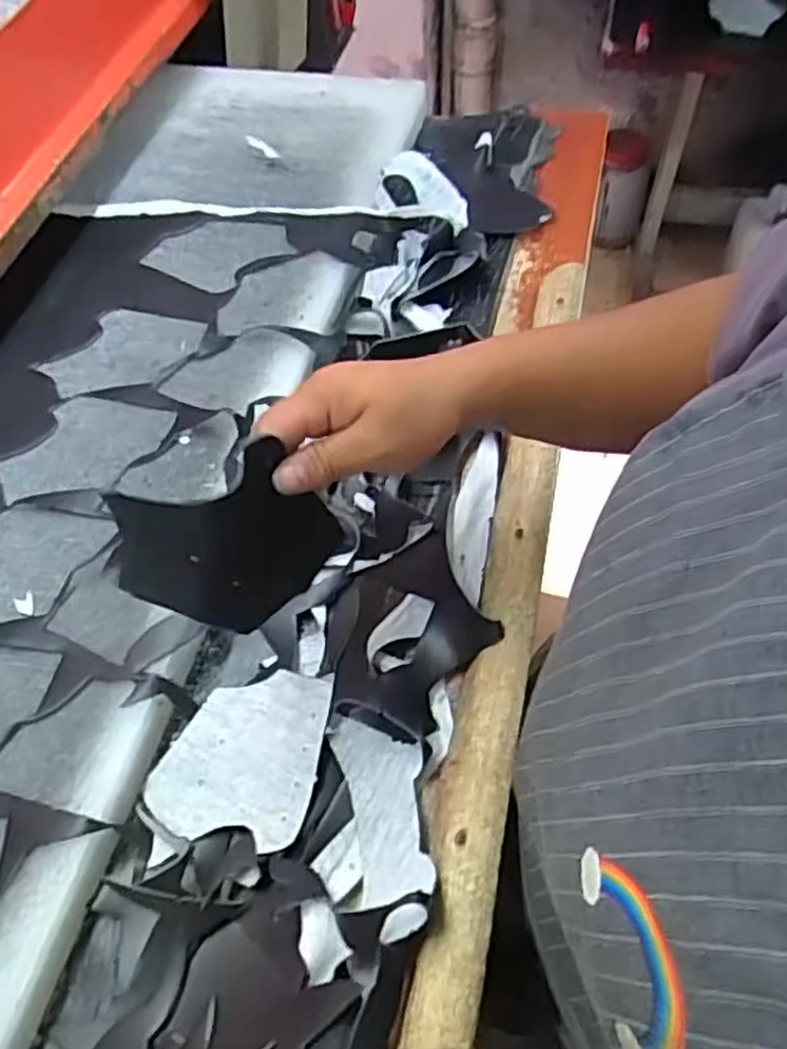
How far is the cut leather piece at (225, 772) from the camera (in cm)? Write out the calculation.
Edges: (294, 673), (259, 853)
Actual size ~ 11.7 cm
Size in pixels = sqrt((294 - 259)**2 + (853 - 673)**2) = 183 px
Focal length ~ 760 px
Depth = focal length * actual size / size in pixels = 760 * 11.7 / 183 = 48.6 cm
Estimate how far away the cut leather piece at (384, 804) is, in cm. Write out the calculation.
Edges: (358, 722), (358, 912)
Actual size ~ 11.3 cm
Size in pixels = 912 - 722 = 190 px
Depth = focal length * actual size / size in pixels = 760 * 11.3 / 190 = 45.2 cm
